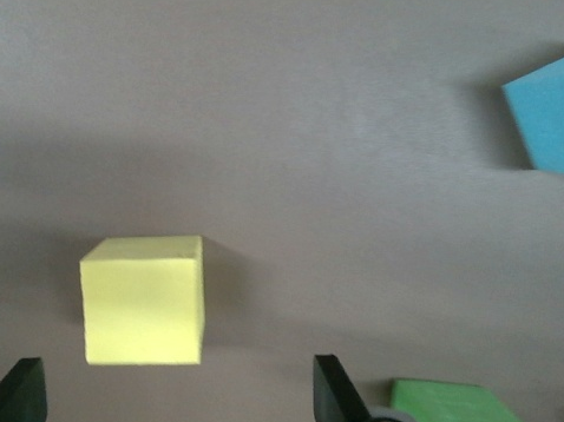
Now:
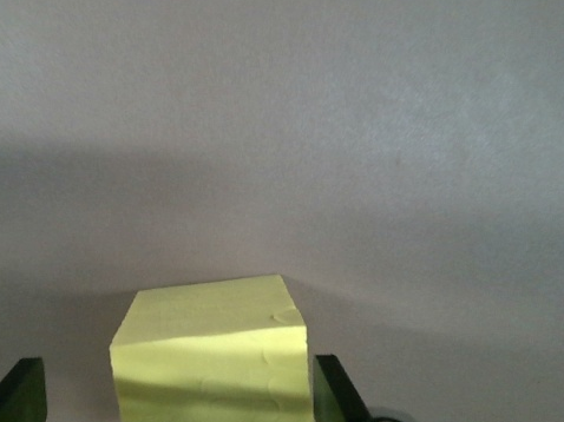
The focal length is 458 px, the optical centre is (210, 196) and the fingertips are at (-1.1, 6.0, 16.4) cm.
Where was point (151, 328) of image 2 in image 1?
[107, 254]
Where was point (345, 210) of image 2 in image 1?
[247, 195]
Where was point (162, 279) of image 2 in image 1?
[123, 232]
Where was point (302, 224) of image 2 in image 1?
[219, 202]
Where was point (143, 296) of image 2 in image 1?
[108, 240]
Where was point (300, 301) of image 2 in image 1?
[211, 253]
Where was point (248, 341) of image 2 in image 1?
[162, 265]
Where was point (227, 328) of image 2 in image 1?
[151, 257]
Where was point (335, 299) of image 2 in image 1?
[236, 256]
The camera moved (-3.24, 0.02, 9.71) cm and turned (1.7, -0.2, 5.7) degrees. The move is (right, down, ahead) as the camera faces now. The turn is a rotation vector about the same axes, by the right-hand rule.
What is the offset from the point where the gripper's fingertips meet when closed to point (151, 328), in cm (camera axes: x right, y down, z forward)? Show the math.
In image 1: (107, 254)
Lens distortion: small
With the camera's turn undone = (107, 254) rotated by (-1.7, 0.2, -5.7) degrees = (115, 278)
Parallax in y = 278 − 328 = -50 px
Pixels from centre = 278 − 196 = 82 px
Depth = (focal length × move down − pixels from centre × move ahead) ÷ parallax = (458 × 0.02 − 82 × 9.71) ÷ (-50) = (9.16 − 796.22) ÷ (-50) = -787.06 ÷ (-50) = 15.7 cm
Right of the camera = (x − centre x) × depth ÷ focal length = (151 − 210) × 15.7 ÷ 458 = -2.0 cm
Down from the camera = (y − centre y) × depth ÷ focal length = (328 − 196) × 15.7 ÷ 458 = 4.5 cm
From the fingertips = (right, down, depth) − fingertips = (-2.0, 4.5, 15.7) − (-1.1, 6.0, 16.4) = (-0.9, -1.5, -0.7) cm
Would the fingertips close on that exact spot? maybe
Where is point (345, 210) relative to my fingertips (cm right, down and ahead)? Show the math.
In image 1: (247, 195)
Lens distortion: small
With the camera's turn undone = (247, 195) rotated by (-1.7, 0.2, -5.7) degrees = (249, 205)
Parallax in x = 249 − 345 = -96 px
Pixels from centre = 249 − 210 = 39 px
Depth = (focal length × move right − pixels from centre × move ahead) ÷ parallax = (458 × (-3.24) − 39 × 9.71) ÷ (-96) = (-1483.92 − 378.69) ÷ (-96) = -1862.61 ÷ (-96) = 19.4 cm
Right of the camera = (x − centre x) × depth ÷ focal length = (345 − 210) × 19.4 ÷ 458 = 5.7 cm
Down from the camera = (y − centre y) × depth ÷ focal length = (210 − 196) × 19.4 ÷ 458 = 0.6 cm
From the fingertips = (right, down, depth) − fingertips = (5.7, 0.6, 19.4) − (-1.1, 6.0, 16.4) = (6.8, -5.4, 3.0) cm
Would the fingertips close on that exact spot? no
